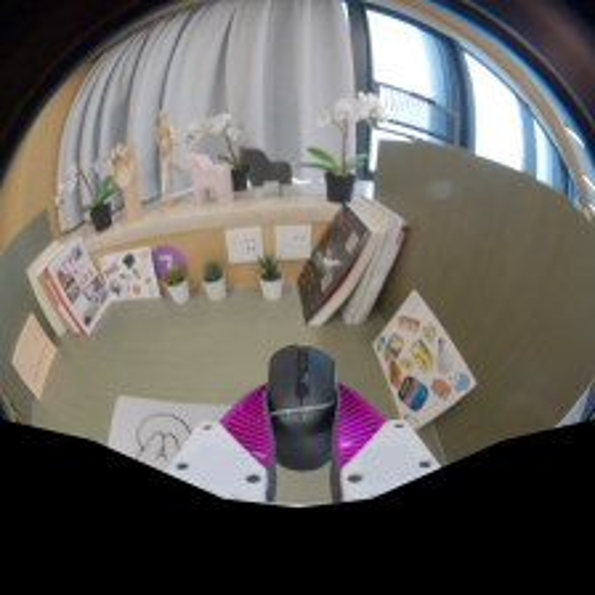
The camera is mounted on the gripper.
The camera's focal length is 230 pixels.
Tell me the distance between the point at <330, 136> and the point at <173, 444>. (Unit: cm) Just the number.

100.6

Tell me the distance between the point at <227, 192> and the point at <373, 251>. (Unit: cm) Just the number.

38.3

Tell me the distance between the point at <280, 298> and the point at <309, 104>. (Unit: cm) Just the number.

69.6

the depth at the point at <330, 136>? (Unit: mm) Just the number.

720

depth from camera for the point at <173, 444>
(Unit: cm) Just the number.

27.2

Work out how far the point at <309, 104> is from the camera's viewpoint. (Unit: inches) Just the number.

24.1

